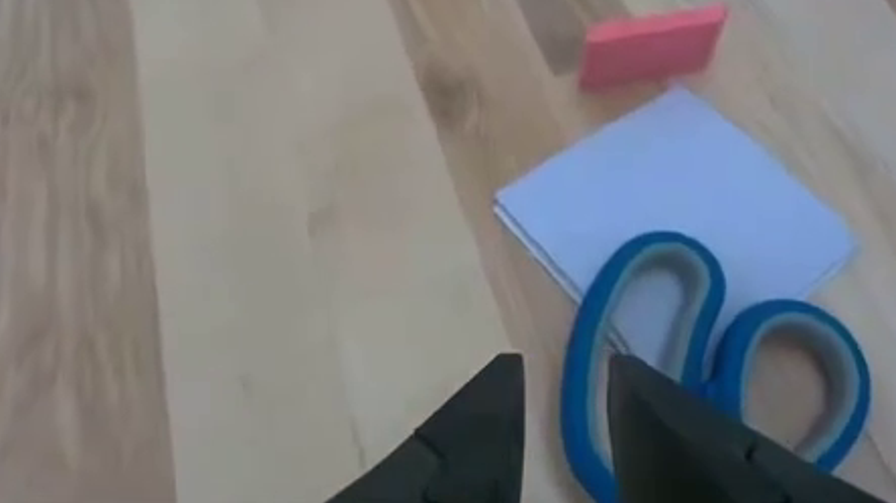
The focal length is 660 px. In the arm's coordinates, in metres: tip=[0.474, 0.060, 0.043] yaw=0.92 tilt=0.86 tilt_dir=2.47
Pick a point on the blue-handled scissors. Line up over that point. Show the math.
Blue-handled scissors: at (714, 372)
Spot straight below the gripper: (541, 453)
Offset right in the picture ≈ 0.042 m
Offset up in the picture ≈ 0.018 m
Picture right, in the arm's axes = (cos(yaw), sin(yaw)) = (cos(0.92), sin(0.92)) = (0.606, 0.796)
Picture up, in the arm's axes = (-sin(yaw), cos(yaw)) = (-0.796, 0.606)
Move = offset right * picture right + offset up * picture up = 0.042 * (0.606, 0.796) + 0.018 * (-0.796, 0.606) = (0.011, 0.044) m
Goal = tip + move = (0.474, 0.060) + (0.011, 0.044) = (0.485, 0.104) m
Distance to move = sqrt(0.011^2 + 0.044^2) = 0.045 m
Lined up already (within 0.02 m)? 0.045 >= 0.02, so no
